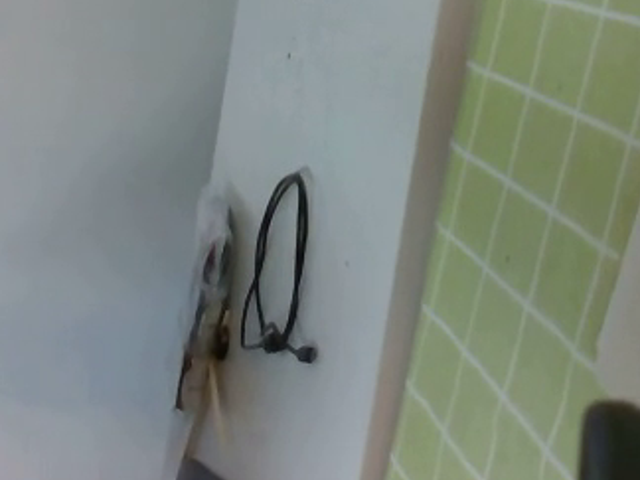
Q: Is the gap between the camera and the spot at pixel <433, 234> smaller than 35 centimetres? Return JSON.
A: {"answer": false}
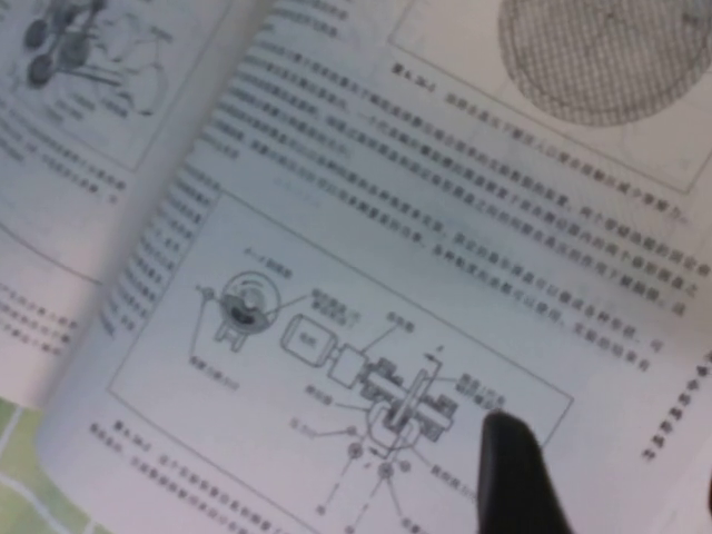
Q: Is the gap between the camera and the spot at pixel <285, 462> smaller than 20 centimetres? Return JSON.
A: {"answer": true}
